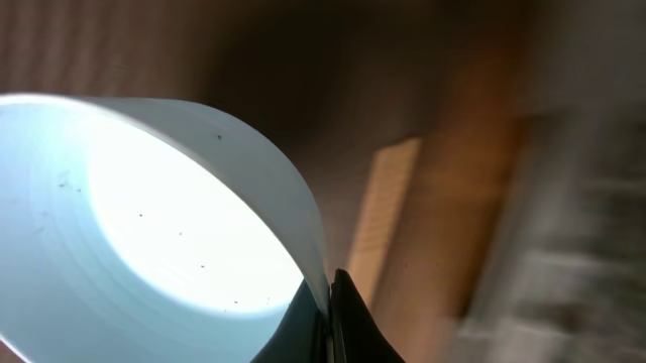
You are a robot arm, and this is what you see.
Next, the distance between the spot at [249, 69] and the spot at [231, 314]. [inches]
approx. 5.7in

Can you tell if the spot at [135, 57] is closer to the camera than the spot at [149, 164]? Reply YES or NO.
NO

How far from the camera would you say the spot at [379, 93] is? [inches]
approx. 8.4in

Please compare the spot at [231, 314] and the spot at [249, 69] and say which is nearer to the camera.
the spot at [231, 314]

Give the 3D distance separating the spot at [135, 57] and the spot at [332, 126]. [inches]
approx. 5.1in

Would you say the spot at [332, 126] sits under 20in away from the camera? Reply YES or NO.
YES

